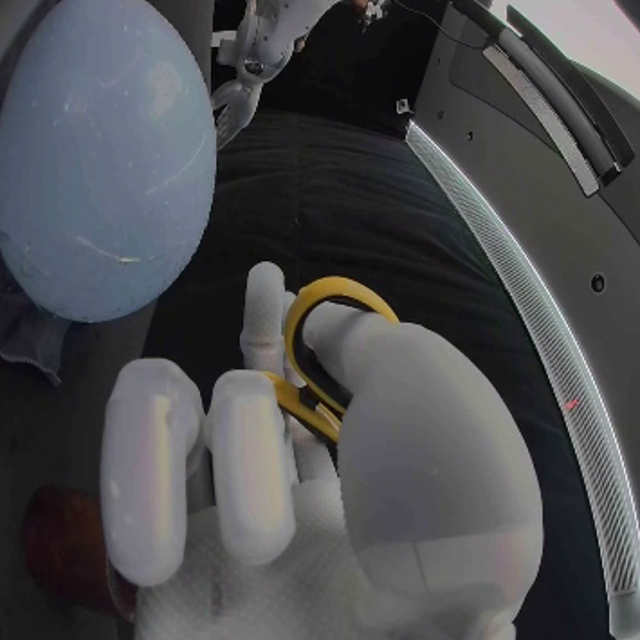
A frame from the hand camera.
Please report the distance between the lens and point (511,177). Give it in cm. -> 124.3 cm.
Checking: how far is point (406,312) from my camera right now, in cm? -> 96.1 cm.
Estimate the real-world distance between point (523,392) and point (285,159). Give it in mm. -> 1763 mm.
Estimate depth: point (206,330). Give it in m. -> 0.714 m.
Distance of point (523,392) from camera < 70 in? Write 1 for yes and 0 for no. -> 1
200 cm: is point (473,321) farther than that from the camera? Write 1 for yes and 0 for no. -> 0
